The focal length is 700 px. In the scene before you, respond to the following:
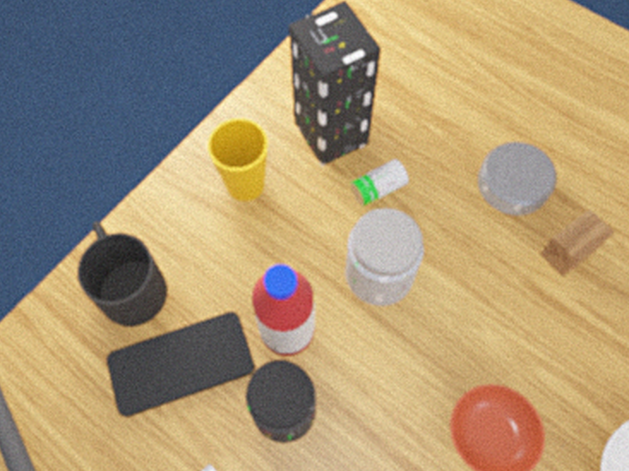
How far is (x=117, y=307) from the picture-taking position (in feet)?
2.392

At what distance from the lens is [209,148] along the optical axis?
77.5cm

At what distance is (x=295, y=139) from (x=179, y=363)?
1.037 feet

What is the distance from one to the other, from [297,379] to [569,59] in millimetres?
575

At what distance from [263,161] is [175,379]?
0.257m

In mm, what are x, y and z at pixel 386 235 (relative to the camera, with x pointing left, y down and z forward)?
(-73, 0, 727)

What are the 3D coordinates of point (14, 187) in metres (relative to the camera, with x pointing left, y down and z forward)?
(0.739, -0.118, 1.683)

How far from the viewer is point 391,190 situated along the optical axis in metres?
0.848

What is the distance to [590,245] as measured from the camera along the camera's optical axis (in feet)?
2.566

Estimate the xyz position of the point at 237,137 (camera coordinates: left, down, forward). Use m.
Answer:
(0.091, -0.115, 0.818)

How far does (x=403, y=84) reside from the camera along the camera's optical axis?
926 millimetres

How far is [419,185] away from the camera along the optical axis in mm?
868

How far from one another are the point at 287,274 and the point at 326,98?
0.209 metres

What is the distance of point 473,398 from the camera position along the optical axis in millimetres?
754

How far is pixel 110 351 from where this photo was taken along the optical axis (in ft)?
2.557

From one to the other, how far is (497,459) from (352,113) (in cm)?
39.6

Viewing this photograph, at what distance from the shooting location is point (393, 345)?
79.1 cm
